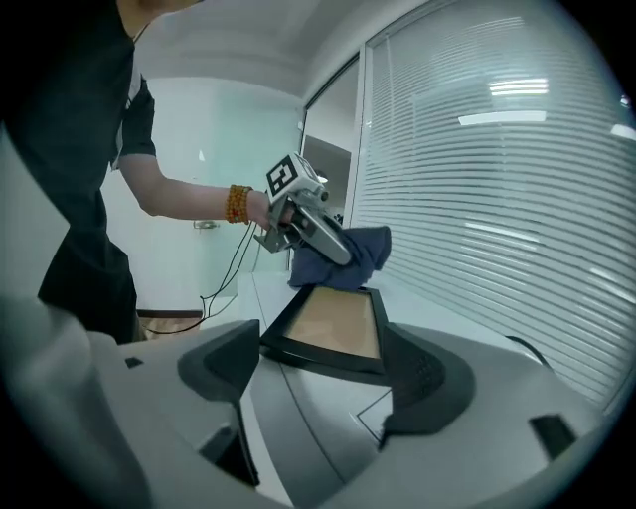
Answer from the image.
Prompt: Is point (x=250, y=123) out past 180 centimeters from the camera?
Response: No.

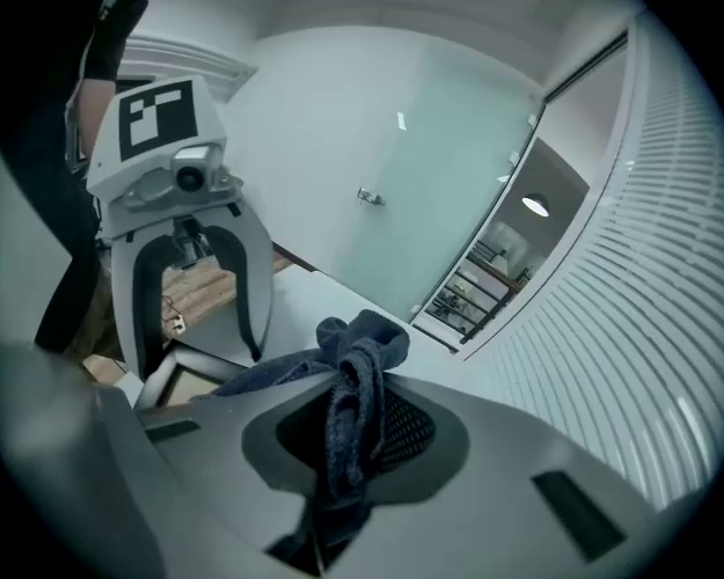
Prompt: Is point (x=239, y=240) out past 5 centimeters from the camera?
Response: Yes.

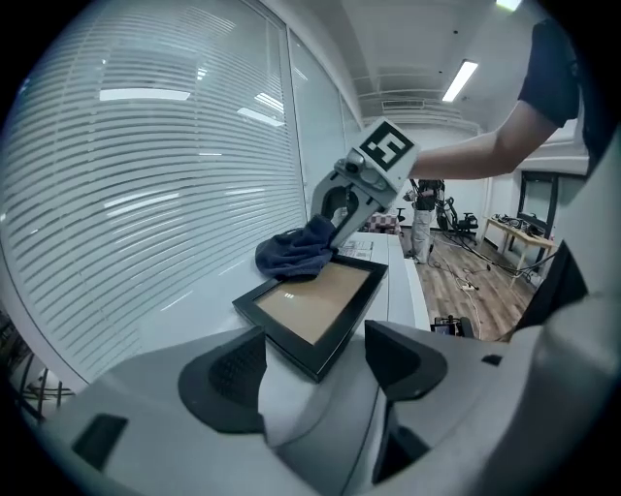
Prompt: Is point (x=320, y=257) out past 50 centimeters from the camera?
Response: No.

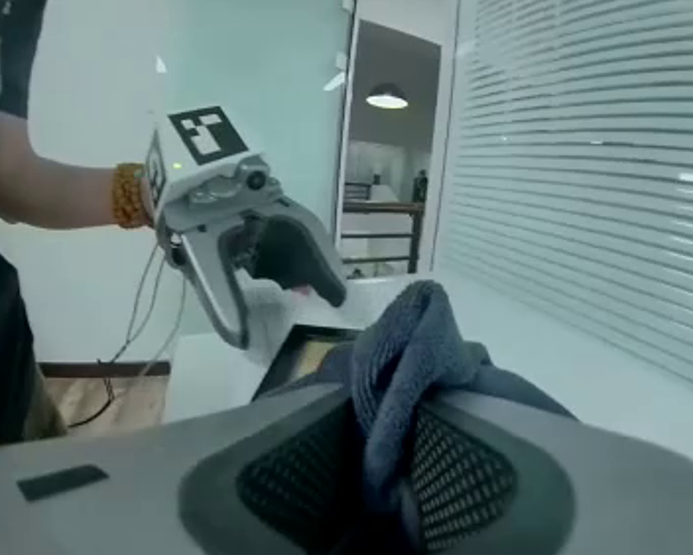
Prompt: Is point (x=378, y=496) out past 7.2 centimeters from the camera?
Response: Yes.

